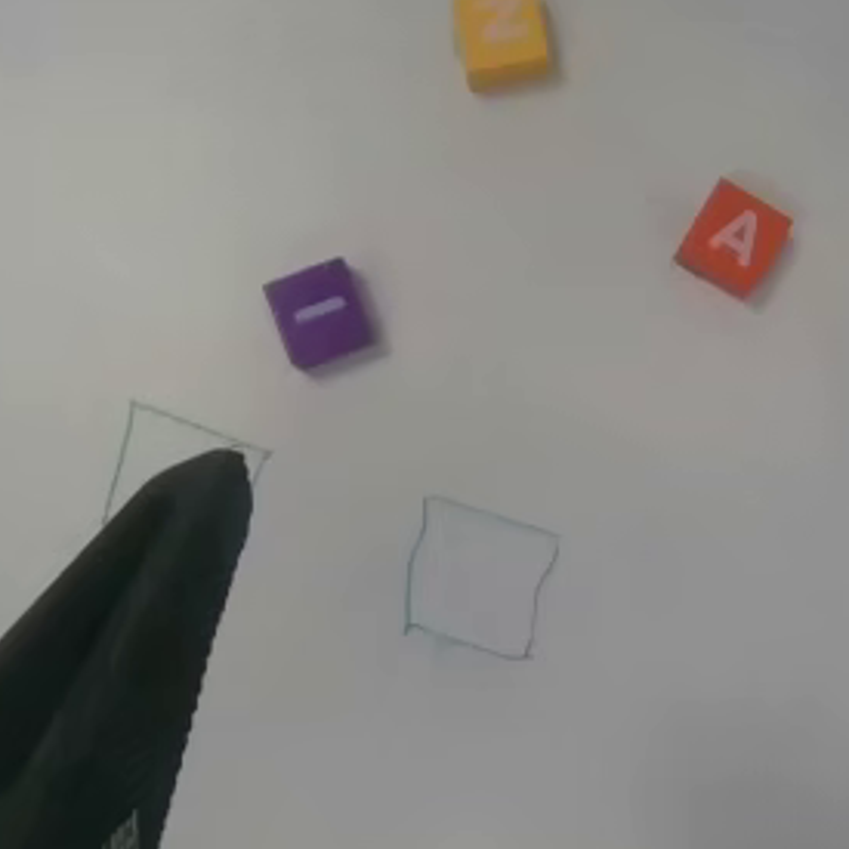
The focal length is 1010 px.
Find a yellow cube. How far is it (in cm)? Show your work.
Location: (495, 29)
Edges: (457, 42), (545, 23)
Apparent size = sqrt((545 - 457)^2 + (42 - 23)^2) = 90 px
Real size ≈ 3.1 cm
Depth = focal length * real size / apparent size = 1010 * 3.1 / 90 = 34.8 cm
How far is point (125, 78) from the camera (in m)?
0.36
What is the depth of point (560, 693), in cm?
36.4
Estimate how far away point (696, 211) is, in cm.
36.4
